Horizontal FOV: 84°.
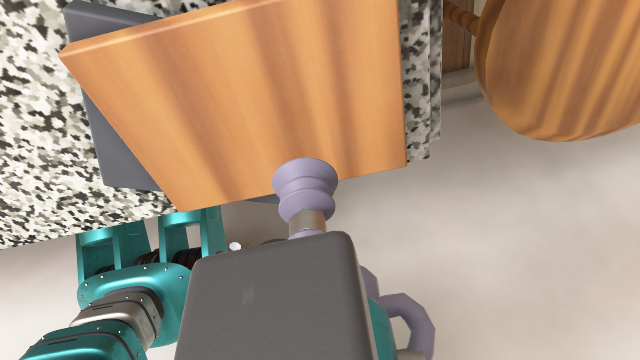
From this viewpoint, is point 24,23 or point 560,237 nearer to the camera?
point 24,23

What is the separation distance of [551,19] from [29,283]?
1.426 m

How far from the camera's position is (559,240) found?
31.88 inches

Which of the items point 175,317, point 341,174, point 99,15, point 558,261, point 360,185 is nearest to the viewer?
point 99,15

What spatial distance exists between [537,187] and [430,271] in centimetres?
37.0

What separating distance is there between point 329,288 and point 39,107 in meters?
0.239

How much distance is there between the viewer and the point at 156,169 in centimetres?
22.0

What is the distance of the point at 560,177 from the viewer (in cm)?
92.4

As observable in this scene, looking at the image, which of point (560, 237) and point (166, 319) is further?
point (560, 237)

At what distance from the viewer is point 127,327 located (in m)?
0.521

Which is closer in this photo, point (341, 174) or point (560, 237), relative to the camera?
point (341, 174)

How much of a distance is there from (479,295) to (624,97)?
0.450 meters

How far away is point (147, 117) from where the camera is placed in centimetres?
19.4

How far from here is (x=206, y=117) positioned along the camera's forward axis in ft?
0.645

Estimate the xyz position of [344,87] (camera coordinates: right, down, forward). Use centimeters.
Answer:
(1.3, -4.9, 19.0)

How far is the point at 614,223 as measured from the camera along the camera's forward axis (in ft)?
2.652

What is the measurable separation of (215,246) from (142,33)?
1.981ft

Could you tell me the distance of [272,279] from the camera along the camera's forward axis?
6.2 cm

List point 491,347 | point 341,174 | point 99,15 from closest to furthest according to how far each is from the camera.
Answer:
point 99,15 < point 341,174 < point 491,347

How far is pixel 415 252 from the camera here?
2.851 ft

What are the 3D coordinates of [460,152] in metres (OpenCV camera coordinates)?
(0.416, -0.081, 1.061)

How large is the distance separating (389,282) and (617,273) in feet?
1.512

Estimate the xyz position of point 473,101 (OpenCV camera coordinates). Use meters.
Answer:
(0.517, -0.264, 1.208)
